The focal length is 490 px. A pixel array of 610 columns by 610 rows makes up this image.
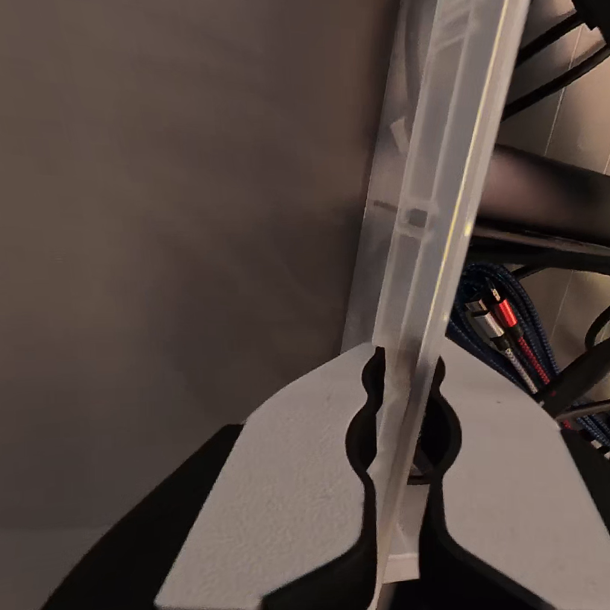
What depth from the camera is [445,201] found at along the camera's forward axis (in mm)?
112

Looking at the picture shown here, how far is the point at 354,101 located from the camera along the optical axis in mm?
188

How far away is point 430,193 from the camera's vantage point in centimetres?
12.0

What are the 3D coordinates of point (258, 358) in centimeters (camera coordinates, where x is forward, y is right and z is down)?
(20.7, -1.7, 2.4)

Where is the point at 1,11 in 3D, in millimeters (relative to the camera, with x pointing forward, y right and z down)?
(169, -79, -77)

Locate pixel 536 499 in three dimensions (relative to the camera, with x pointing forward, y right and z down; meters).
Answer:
(0.069, 0.037, 0.032)

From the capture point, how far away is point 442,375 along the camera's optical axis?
10.7 cm

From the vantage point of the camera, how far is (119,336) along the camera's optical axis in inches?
7.70

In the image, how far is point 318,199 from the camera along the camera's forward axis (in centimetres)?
19.5

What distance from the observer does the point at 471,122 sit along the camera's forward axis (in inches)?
4.14

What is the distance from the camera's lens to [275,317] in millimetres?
204

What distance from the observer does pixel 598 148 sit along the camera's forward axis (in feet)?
0.677
